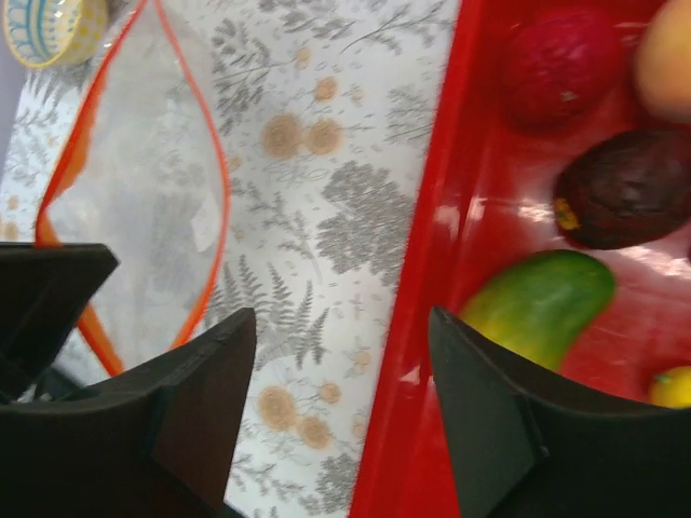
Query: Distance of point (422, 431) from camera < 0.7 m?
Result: Yep.
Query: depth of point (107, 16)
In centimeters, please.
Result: Estimated at 43 cm.
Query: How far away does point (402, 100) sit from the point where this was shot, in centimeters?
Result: It's about 32 cm away.
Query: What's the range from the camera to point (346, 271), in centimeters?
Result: 34 cm.
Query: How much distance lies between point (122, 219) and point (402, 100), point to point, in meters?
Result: My estimate is 0.31 m.
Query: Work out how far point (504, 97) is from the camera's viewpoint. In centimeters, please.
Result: 25 cm.
